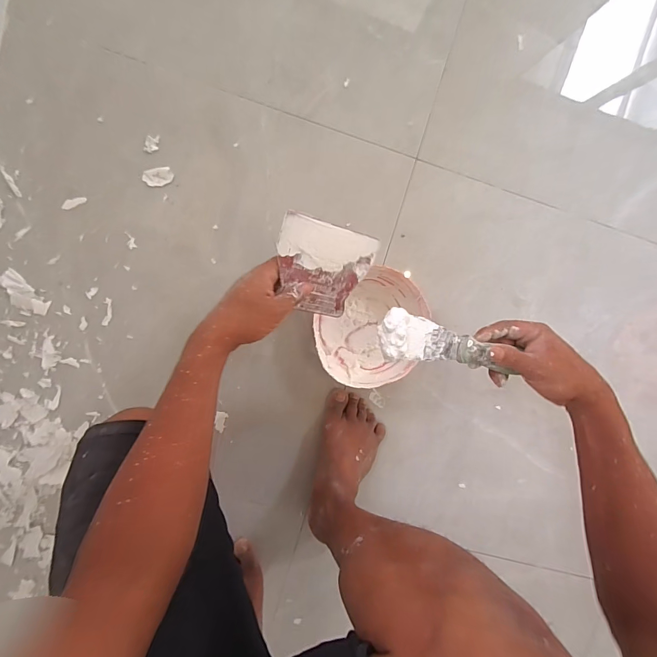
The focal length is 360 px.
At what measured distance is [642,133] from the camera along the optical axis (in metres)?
0.585

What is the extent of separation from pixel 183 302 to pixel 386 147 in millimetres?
385

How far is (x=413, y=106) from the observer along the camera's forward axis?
1.767 ft

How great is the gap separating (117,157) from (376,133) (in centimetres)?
37.8

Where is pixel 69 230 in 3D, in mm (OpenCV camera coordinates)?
(-376, -142, 502)

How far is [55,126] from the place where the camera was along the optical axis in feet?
1.587

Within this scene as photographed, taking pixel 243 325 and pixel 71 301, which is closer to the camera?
pixel 243 325

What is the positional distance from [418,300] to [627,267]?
0.372m

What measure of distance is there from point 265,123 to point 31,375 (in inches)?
20.01

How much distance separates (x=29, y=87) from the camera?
1.562 feet

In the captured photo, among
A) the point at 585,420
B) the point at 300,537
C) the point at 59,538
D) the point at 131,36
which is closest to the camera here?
the point at 59,538

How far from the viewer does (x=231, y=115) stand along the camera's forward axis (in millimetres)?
509

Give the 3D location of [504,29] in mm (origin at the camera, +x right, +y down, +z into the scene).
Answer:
(261, -447, 539)

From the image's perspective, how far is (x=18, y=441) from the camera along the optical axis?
522 millimetres

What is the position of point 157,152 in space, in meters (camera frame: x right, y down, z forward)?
(-0.249, -0.254, 0.504)

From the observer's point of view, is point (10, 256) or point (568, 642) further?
point (568, 642)

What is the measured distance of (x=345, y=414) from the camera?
56.6cm

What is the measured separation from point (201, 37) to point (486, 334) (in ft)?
1.814

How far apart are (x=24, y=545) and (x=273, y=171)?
2.279ft

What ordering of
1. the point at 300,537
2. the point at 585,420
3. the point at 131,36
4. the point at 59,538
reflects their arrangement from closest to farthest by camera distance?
the point at 59,538 → the point at 585,420 → the point at 131,36 → the point at 300,537

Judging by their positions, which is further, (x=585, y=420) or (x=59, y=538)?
(x=585, y=420)

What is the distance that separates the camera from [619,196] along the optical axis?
0.600m

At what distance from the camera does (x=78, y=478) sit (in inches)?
13.78
